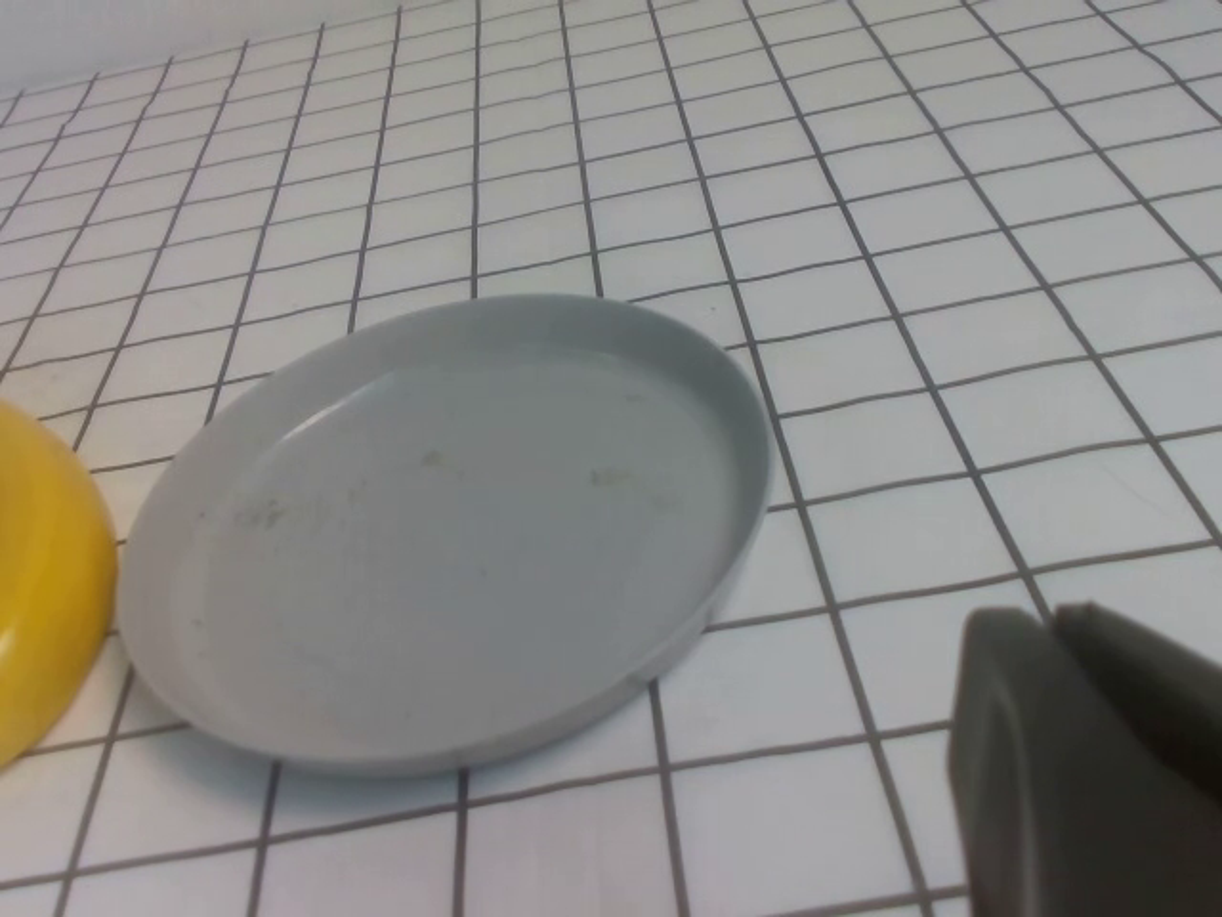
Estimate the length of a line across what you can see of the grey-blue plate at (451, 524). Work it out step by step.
Actual size: about 18.5 cm
Edges: (120, 621), (770, 458)
Apparent size = sqrt((770 - 120)^2 + (621 - 458)^2) = 670 px
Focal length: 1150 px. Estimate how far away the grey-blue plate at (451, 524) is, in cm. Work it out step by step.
Depth = focal length * actual size / apparent size = 1150 * 18.5 / 670 = 31.8 cm
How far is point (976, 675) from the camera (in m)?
0.11
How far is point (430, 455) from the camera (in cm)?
37.2
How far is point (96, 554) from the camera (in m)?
0.33
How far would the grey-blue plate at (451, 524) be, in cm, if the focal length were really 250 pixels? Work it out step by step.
Depth = focal length * actual size / apparent size = 250 * 18.5 / 670 = 6.9 cm
